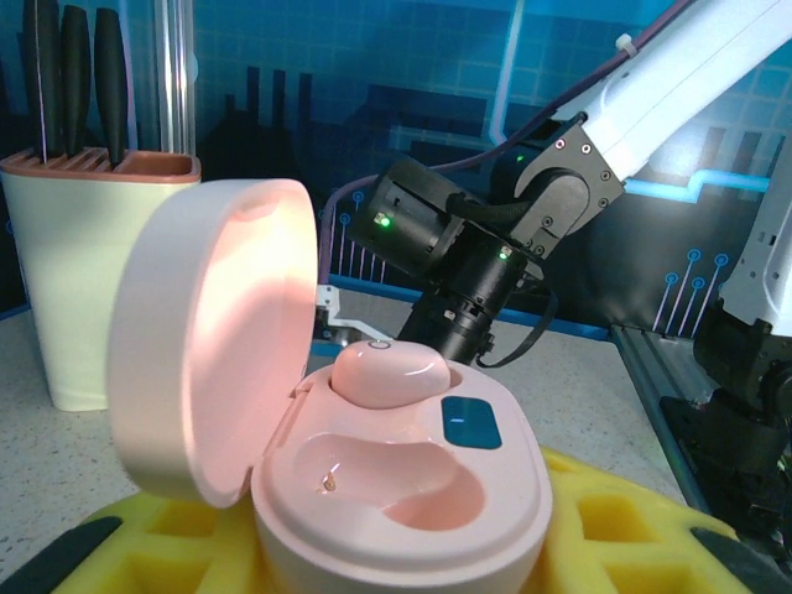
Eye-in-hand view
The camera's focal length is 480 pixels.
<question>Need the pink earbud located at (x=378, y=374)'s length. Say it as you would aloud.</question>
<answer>Two centimetres.</answer>
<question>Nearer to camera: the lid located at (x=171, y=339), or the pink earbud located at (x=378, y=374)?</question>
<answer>The lid.</answer>
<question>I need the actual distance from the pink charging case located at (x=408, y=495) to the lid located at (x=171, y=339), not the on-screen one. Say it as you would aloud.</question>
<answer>Four centimetres.</answer>
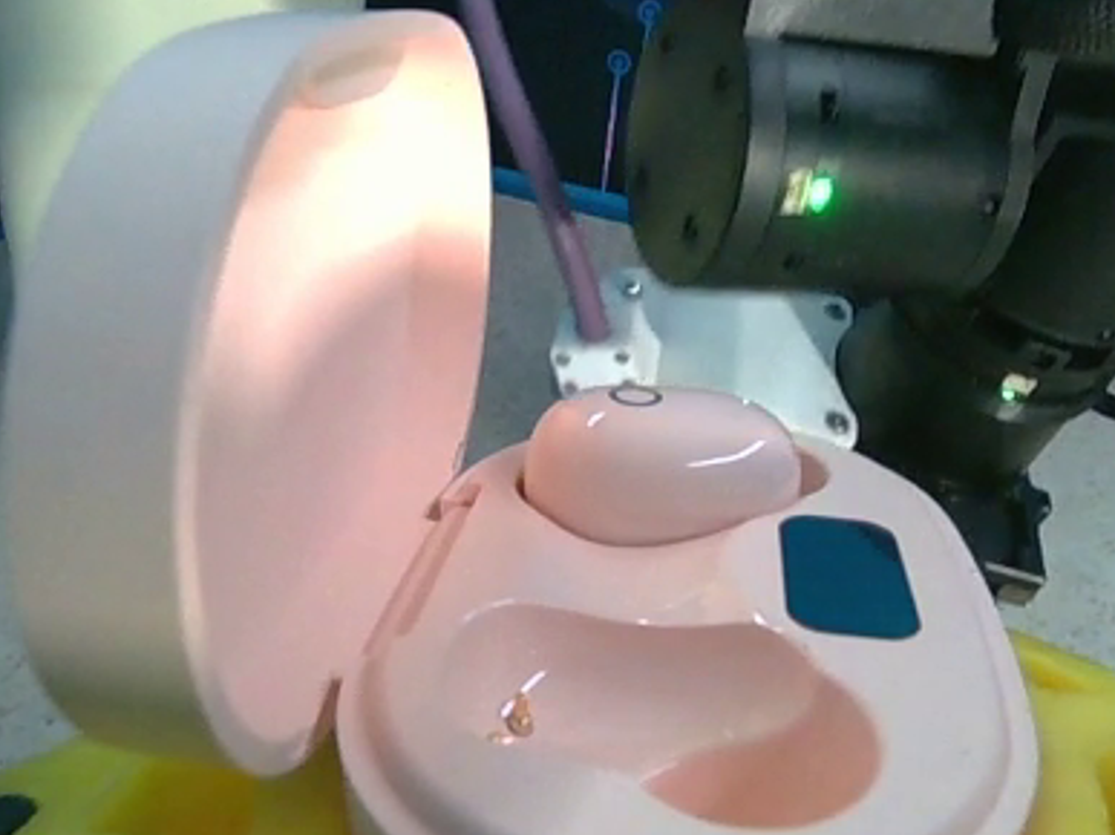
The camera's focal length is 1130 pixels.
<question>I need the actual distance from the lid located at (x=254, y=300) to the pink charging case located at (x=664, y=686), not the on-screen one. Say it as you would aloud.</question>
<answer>Three centimetres.</answer>
